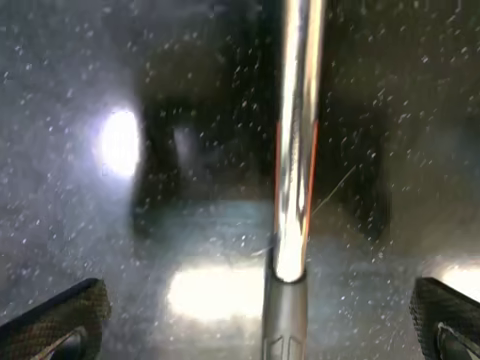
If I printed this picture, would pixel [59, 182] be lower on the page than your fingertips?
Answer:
No.
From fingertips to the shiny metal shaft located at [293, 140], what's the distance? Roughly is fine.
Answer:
I estimate 4 centimetres.
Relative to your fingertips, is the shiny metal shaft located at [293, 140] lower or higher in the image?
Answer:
The shiny metal shaft located at [293, 140] is higher in the image.
